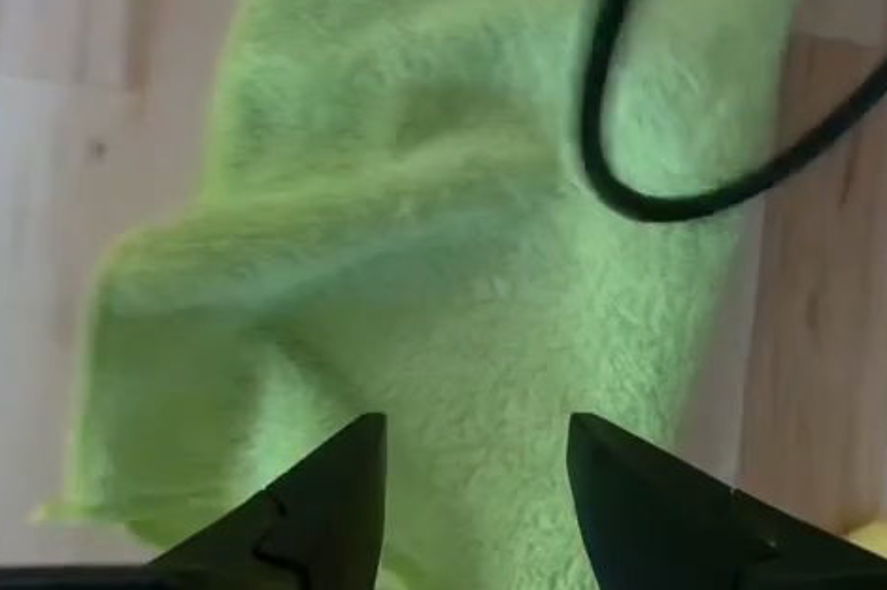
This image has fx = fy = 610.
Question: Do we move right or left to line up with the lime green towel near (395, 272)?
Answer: left

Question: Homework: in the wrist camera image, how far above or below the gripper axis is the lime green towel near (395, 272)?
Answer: up 0.016 metres

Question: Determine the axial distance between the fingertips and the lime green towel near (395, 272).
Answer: approx. 0.061 metres

